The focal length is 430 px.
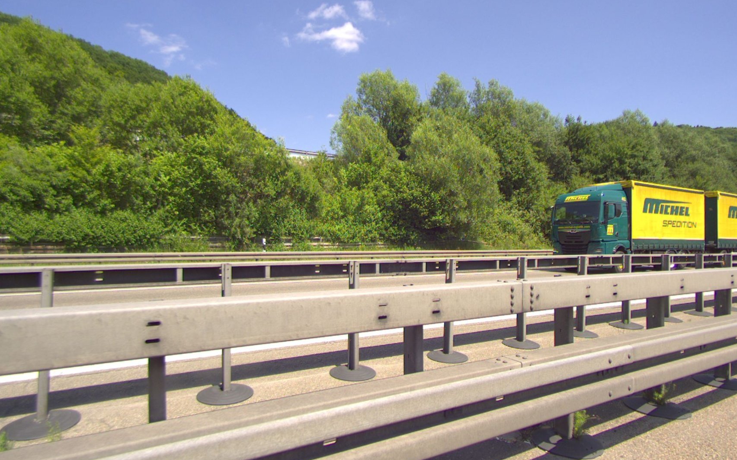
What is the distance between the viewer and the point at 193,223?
20.8 meters

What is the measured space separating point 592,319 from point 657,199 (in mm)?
17090

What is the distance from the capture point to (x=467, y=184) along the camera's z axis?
29.0 metres

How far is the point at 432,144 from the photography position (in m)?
30.0

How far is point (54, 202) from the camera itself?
1832cm

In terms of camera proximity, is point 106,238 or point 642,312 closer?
point 642,312

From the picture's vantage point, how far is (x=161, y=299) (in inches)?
354

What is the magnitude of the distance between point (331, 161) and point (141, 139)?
14088 millimetres

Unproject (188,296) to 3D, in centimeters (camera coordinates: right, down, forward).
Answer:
(-392, 140, 921)

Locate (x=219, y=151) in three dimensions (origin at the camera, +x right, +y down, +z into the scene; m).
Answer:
(-7.82, -3.96, 22.21)

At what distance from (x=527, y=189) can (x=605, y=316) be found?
1219 inches

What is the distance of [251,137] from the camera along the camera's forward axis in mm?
22486

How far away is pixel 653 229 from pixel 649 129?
49274 mm

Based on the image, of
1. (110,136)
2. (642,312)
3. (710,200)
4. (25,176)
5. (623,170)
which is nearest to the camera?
(642,312)

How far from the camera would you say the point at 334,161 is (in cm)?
3225

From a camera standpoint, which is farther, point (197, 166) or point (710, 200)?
point (710, 200)

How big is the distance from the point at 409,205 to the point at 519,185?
1524 centimetres

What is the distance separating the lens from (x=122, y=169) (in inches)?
749

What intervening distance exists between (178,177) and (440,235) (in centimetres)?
1813

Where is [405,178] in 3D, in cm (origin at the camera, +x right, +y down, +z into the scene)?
(235, -322, 2765)

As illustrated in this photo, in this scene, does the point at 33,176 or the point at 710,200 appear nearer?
the point at 33,176

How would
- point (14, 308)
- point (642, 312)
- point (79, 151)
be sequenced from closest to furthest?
point (642, 312)
point (14, 308)
point (79, 151)

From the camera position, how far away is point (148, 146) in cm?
2156
